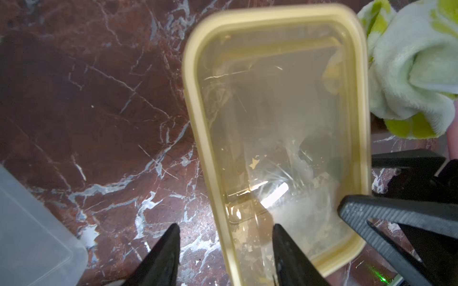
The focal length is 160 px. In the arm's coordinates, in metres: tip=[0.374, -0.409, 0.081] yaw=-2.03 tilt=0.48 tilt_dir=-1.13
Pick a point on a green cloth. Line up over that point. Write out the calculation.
Green cloth: pixel (408, 74)
Going straight down, the gripper lands at: (226, 228)
Offset right in the image ~ 0.176 m
Offset up in the image ~ 0.102 m
Image right, in the arm's axes = (cos(yaw), sin(yaw)) = (cos(-2.03), sin(-2.03)) = (-0.443, -0.896)
Image up, in the arm's axes = (-sin(yaw), cos(yaw)) = (0.896, -0.443)
Move = offset right * image right + offset up * image up = 0.176 * (-0.443, -0.896) + 0.102 * (0.896, -0.443) = (0.013, -0.203) m
Target = tip + move = (0.374, -0.409) + (0.013, -0.203) = (0.387, -0.612) m
Length of the move = sqrt(0.013**2 + (-0.203)**2) = 0.203 m
Lined up to begin with (within 0.02 m)? 0.203 >= 0.02, so no
